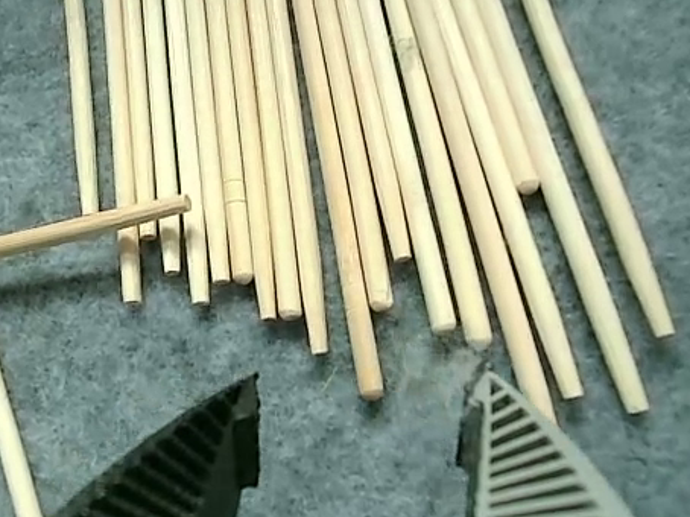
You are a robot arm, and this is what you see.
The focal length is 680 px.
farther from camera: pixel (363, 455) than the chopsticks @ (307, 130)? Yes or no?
no
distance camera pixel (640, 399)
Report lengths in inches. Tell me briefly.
The camera is separated from pixel (640, 399) by 5.8 inches.
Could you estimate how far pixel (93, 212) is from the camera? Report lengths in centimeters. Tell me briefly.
Seen from the camera, pixel (93, 212) lies at a depth of 18.4 centimeters.
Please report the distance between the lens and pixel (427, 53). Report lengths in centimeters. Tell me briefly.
Pixel (427, 53) has a depth from the camera of 17.7 centimeters.
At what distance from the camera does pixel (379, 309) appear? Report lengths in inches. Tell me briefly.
The range from the camera to pixel (379, 309) is 6.4 inches.
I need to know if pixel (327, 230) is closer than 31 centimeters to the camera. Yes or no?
yes
